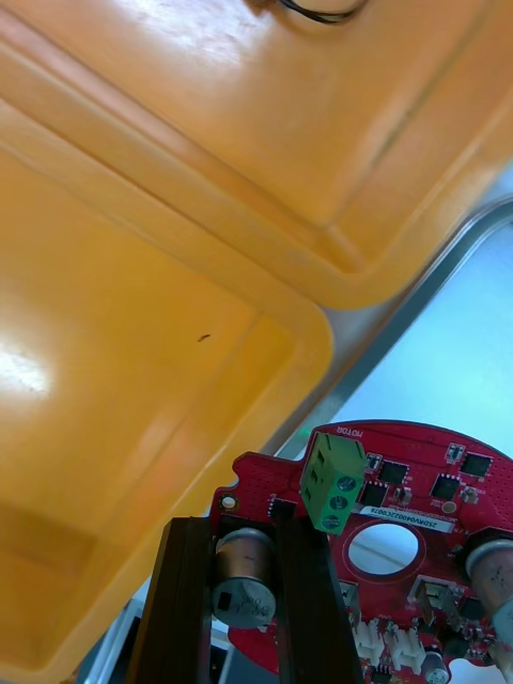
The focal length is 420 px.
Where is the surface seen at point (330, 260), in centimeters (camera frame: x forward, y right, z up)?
(16.2, 3.3, 2.8)

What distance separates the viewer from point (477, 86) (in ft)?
0.624

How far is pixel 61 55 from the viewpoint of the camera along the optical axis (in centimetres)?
17.7

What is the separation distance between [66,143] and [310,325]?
107 millimetres

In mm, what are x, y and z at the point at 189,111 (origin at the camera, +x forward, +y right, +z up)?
(192, -26, 101)

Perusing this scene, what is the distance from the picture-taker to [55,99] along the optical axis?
132 mm

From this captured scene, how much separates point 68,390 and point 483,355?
0.247 m

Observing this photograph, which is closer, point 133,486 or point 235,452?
point 235,452

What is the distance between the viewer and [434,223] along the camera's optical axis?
15.1 cm

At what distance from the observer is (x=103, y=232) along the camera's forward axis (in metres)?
0.213

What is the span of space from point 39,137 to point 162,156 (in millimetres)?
41

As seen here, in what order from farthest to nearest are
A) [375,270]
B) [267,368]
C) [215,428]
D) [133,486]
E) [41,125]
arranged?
1. [133,486]
2. [215,428]
3. [267,368]
4. [375,270]
5. [41,125]

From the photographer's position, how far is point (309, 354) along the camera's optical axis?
0.171 metres

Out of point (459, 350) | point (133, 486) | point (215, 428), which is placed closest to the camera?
point (215, 428)

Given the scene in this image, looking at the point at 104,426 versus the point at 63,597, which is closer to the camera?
the point at 104,426

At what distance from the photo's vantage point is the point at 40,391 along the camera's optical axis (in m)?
0.249

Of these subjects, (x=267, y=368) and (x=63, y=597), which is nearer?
(x=267, y=368)

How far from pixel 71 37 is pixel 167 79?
43 millimetres

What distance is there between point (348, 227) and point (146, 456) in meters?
0.185

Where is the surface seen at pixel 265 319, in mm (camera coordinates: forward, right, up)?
(233, 11, 7)

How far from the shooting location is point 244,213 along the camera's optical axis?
148mm

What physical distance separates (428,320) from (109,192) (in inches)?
7.10

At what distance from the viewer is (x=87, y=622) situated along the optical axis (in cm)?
23.5
